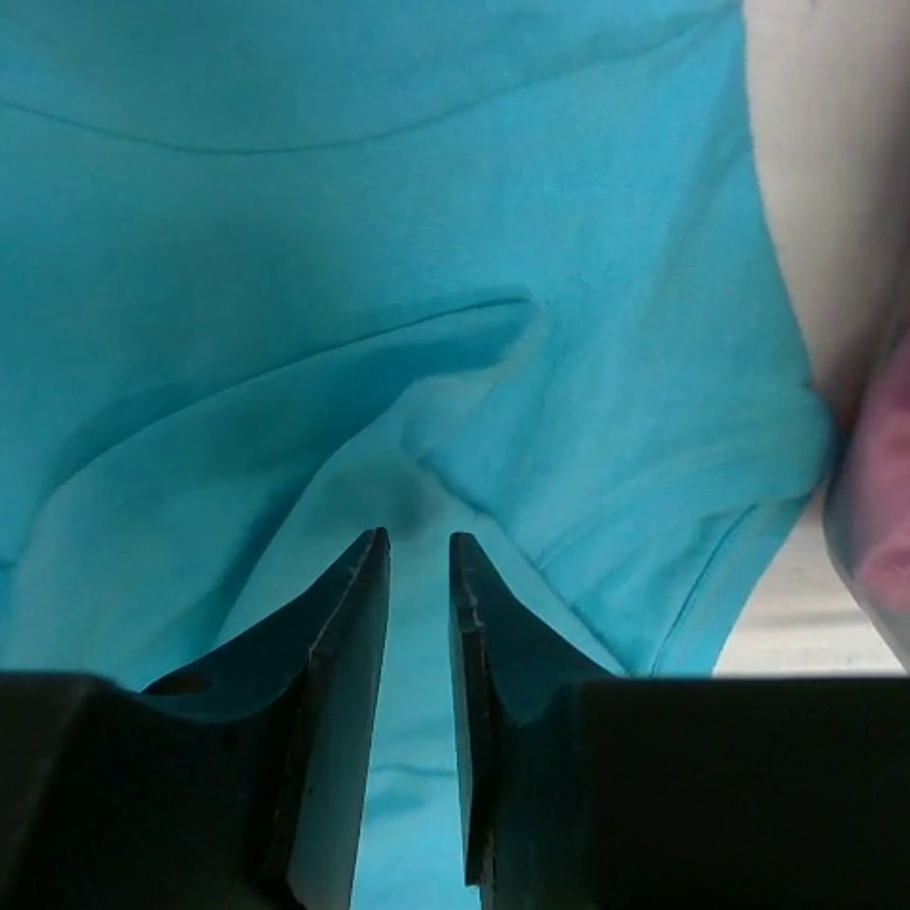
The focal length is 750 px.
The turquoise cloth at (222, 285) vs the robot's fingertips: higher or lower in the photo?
Higher
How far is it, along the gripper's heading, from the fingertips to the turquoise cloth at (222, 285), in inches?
1.7 in
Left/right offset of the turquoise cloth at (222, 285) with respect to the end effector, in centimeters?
Left: 4.0 cm
